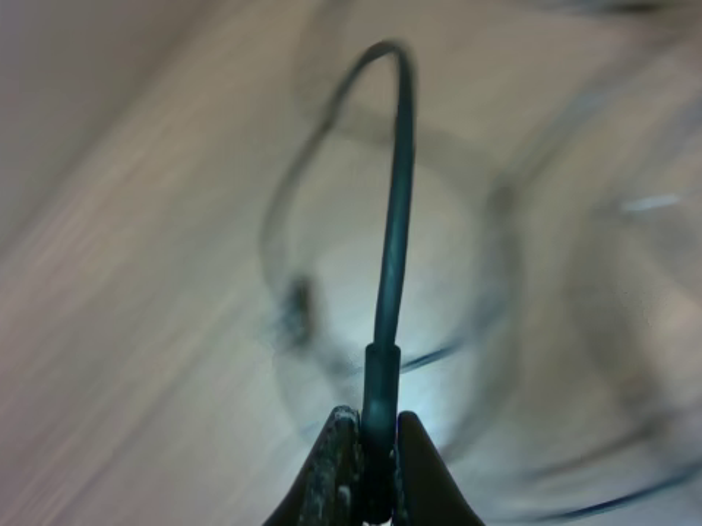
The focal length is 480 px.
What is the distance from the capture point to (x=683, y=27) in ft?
0.92

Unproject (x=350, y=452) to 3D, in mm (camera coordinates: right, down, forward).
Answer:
(0, 29, 73)

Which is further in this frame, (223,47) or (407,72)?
(223,47)

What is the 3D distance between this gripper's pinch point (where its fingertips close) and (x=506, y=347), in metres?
0.20

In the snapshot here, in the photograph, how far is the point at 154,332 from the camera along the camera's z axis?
13.06 inches

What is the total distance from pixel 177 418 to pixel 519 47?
1.091 ft

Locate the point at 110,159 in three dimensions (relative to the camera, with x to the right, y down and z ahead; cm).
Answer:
(-17.7, -7.6, 36.5)

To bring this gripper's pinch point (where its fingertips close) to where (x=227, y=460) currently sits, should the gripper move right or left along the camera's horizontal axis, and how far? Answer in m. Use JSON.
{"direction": "left", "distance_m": 0.084}

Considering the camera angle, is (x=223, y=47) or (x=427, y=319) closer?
(x=427, y=319)

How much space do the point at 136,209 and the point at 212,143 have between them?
7.2 cm

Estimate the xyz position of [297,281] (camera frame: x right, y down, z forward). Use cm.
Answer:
(-3.4, 1.2, 31.4)

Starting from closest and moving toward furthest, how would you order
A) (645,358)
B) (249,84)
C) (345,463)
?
(345,463), (645,358), (249,84)

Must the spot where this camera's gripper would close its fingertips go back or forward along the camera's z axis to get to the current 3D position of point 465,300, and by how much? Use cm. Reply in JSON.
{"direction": "forward", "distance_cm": 19.2}

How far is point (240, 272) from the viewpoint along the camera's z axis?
32.4cm

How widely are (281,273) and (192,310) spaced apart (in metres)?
0.07

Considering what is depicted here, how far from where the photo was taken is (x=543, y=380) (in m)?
0.27

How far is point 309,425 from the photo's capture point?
0.30 meters

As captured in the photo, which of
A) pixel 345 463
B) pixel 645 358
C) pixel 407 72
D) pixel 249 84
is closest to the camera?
pixel 345 463

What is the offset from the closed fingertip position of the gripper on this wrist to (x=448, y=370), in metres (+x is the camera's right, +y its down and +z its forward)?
(0.051, 0.030, 0.188)

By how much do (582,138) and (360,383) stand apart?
20.7 cm

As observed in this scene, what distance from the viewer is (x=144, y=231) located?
0.35 m

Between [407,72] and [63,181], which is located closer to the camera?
[407,72]

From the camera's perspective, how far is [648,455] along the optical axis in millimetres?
249

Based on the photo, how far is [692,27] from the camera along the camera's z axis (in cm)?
27.7

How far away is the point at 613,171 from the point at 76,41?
0.35 metres

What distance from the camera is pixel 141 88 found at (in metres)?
0.37

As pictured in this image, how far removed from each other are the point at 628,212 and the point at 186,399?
302 millimetres
